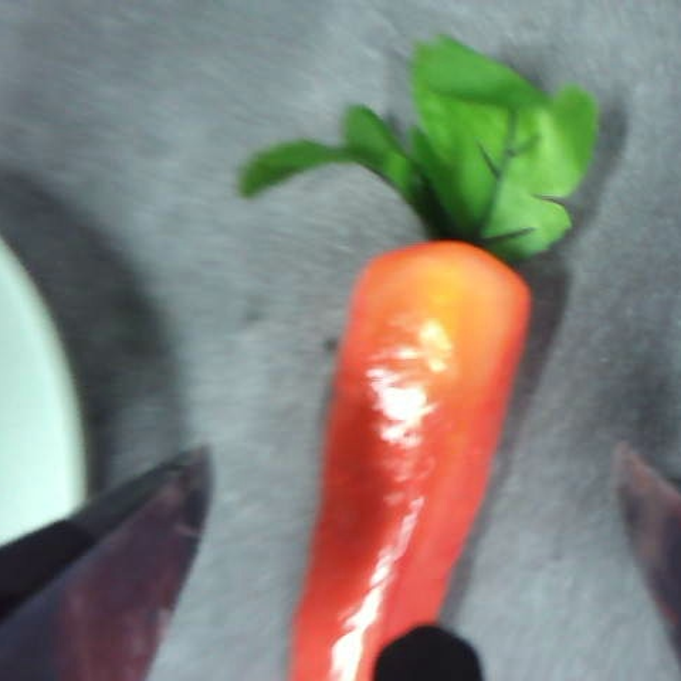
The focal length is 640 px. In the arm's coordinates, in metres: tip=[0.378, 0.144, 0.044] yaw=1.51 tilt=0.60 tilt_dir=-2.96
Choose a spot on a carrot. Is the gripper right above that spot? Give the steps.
Carrot: pixel (413, 427)
Where the gripper would land: (416, 462)
Gap right in the image ≈ 0.001 m
Gap up in the image ≈ 0.007 m
Image right, in the arm's axes = (cos(yaw), sin(yaw)) = (cos(1.51), sin(1.51)) = (0.061, 0.998)
Image up, in the arm's axes = (-sin(yaw), cos(yaw)) = (-0.998, 0.061)
Move = gap right * image right + gap up * image up = 0.001 * (0.061, 0.998) + 0.007 * (-0.998, 0.061) = (-0.007, 0.001) m
Goal = tip + move = (0.378, 0.144) + (-0.007, 0.001) = (0.371, 0.145) m
Distance to move = sqrt((-0.007)^2 + 0.001^2) = 0.007 m
Lined up (within 0.02 m)? 0.007 < 0.02, so yes
